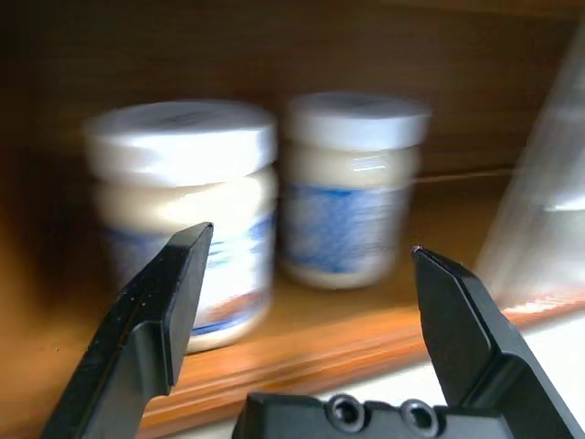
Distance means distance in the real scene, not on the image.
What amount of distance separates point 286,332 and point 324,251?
4.7cm

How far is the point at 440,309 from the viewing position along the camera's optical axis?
0.093 m

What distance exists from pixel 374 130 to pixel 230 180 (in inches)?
2.85

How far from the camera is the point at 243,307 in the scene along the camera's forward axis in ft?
0.550

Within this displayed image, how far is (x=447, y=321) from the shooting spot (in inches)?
3.48

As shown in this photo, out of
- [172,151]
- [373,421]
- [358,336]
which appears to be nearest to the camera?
[373,421]

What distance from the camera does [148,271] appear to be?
0.269 feet

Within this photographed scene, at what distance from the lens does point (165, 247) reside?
0.089m

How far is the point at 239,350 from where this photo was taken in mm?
171

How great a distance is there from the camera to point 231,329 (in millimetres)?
165

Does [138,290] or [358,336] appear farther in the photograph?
[358,336]

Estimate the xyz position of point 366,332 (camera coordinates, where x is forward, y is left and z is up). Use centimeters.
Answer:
(18.3, -3.8, -5.7)

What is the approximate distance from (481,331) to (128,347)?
0.070m

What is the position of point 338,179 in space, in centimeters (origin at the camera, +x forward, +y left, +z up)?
(17.8, -2.3, 2.0)

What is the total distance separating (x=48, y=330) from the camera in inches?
6.63

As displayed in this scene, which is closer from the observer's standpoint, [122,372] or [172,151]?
[122,372]

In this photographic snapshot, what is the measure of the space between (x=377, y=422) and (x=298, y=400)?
1.4 centimetres

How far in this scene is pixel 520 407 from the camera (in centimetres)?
6.9

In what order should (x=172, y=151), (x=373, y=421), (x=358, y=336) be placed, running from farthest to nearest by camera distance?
(x=358, y=336), (x=172, y=151), (x=373, y=421)

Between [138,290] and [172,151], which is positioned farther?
[172,151]

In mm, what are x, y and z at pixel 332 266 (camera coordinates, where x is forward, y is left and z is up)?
(202, -22, -26)

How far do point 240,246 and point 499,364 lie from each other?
0.105 metres
